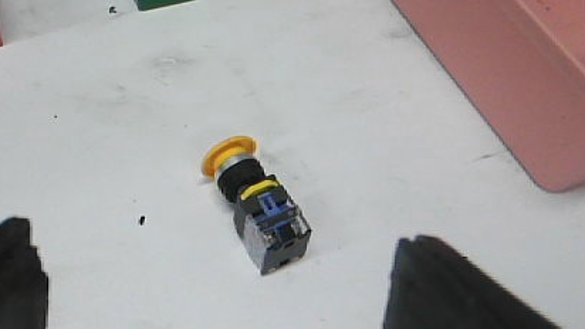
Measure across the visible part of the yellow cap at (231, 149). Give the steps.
Actual size ≈ 3.6 cm
Opposite edges: (201, 168), (252, 137)
Apparent size = √((252 − 201)² + (168 − 137)²) = 60 px
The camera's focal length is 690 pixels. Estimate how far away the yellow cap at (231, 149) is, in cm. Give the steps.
Distance from the camera = focal length × actual size / apparent size = 690 × 3.6 / 60 = 41.4 cm
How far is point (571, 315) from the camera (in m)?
0.395
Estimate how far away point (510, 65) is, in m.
0.434
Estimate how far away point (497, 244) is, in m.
0.420
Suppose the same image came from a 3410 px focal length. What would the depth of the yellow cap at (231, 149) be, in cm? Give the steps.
Distance from the camera = focal length × actual size / apparent size = 3410 × 3.6 / 60 = 204.6 cm
